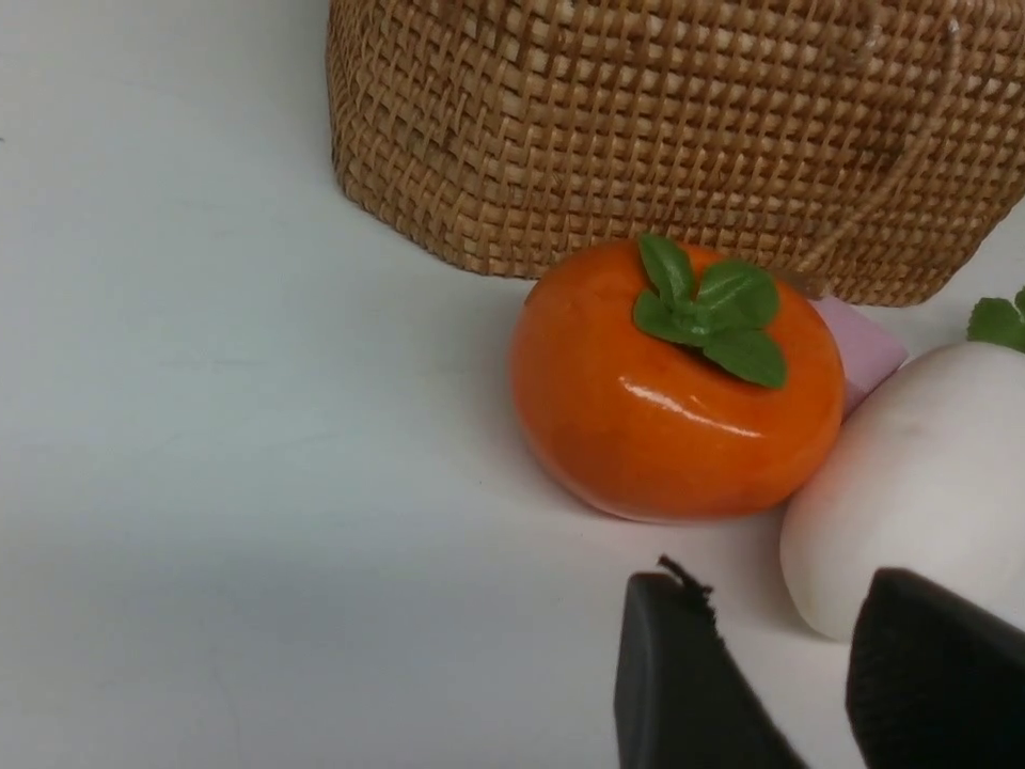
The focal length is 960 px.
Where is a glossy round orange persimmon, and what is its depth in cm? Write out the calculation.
Position in the image: (678, 444)
Endpoints: (512, 347), (836, 436)
Size in the image = √((836 − 512)² + (436 − 347)²) = 336 px
Real size ≈ 8.1 cm
Distance from the camera = focal length × real size ÷ size in the image = 960 × 8.1 ÷ 336 = 23.1 cm
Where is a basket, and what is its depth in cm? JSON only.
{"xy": [820, 137], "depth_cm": 30.2}
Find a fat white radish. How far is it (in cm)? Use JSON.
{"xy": [934, 495], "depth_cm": 22.6}
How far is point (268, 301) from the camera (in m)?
0.295
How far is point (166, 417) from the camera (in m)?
0.255
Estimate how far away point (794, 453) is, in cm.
22.7
